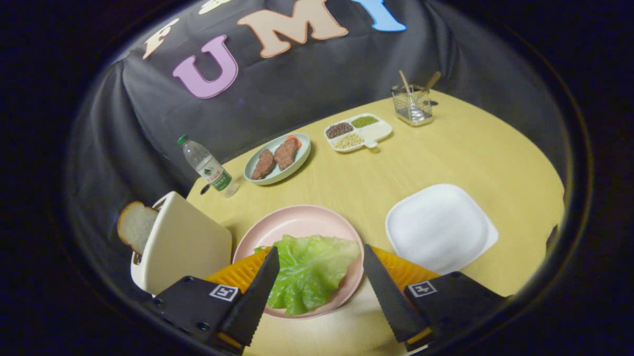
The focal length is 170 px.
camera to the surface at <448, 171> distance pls 248 mm
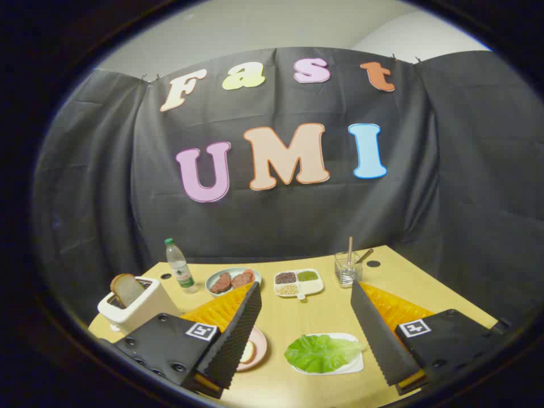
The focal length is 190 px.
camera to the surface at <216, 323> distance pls 79 mm
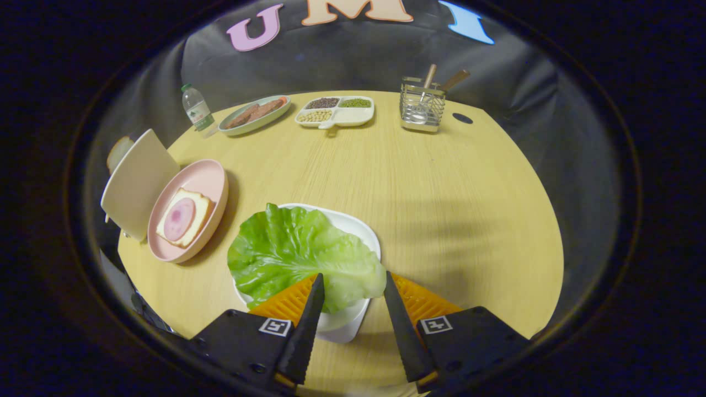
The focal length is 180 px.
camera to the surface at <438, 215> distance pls 205 mm
